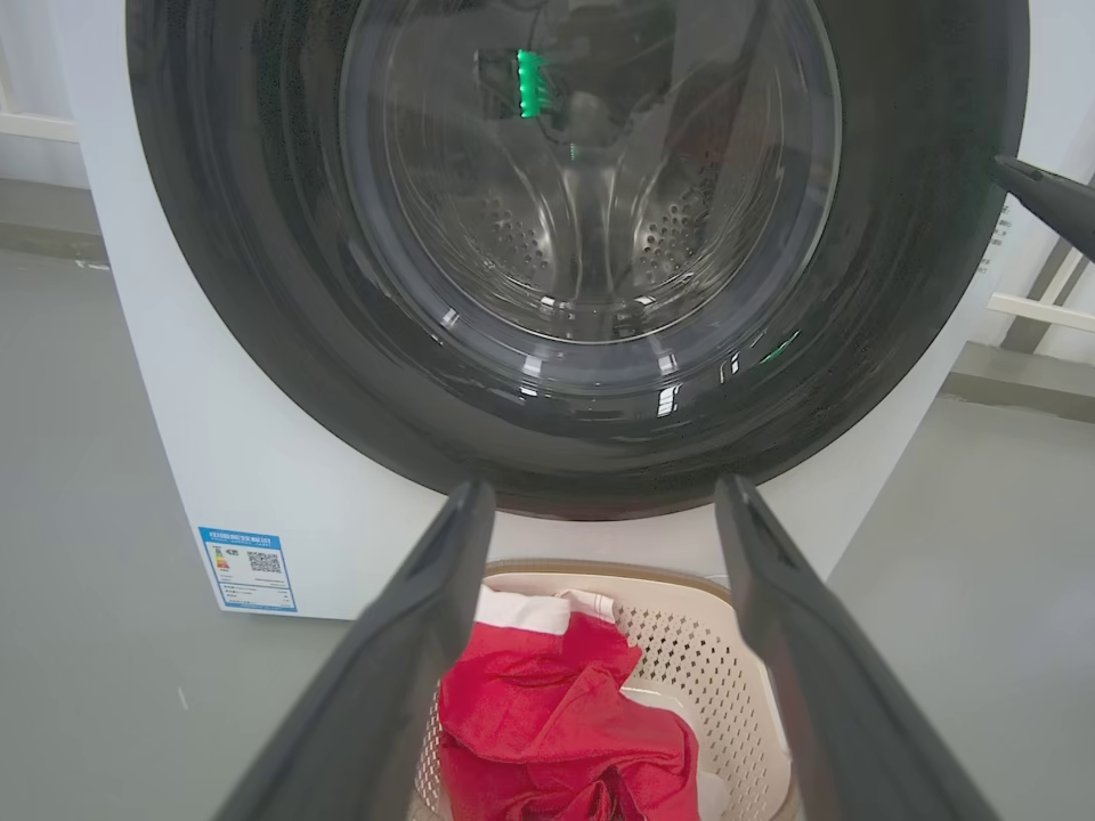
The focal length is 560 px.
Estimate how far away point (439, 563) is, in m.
0.08
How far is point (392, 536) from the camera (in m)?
0.50
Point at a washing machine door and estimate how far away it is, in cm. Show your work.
Location: (895, 286)
Opposite edges: (186, 259), (984, 259)
Apparent size = 984 - 186 = 798 px
True size ≈ 48.5 cm
Depth = focal length × true size / apparent size = 560 × 48.5 / 798 = 34.0 cm
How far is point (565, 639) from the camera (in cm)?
50.3
